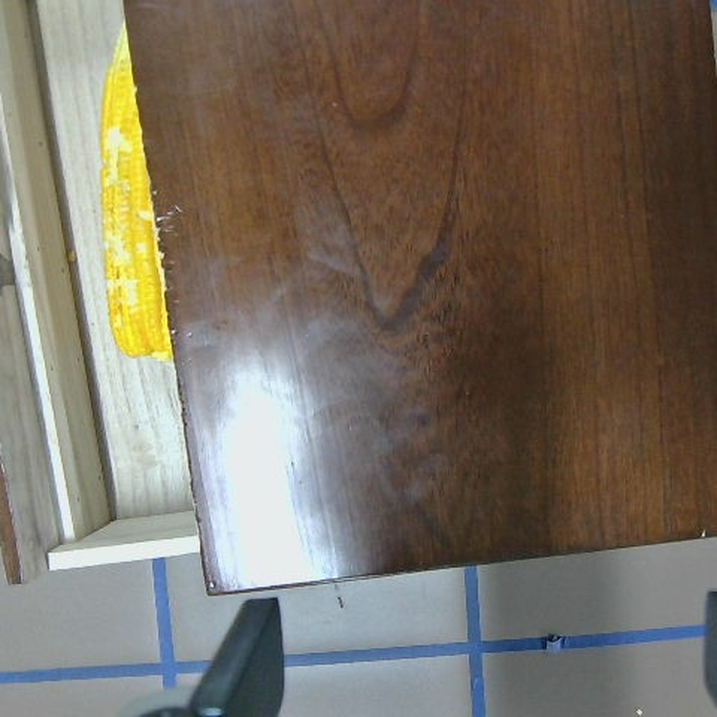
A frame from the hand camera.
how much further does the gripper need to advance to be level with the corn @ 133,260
About 211 millimetres
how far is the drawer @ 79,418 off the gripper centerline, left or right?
Left: 217 millimetres
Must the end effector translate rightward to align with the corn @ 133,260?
No
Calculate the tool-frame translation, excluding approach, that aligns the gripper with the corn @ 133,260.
Left: 171 millimetres, up: 87 millimetres
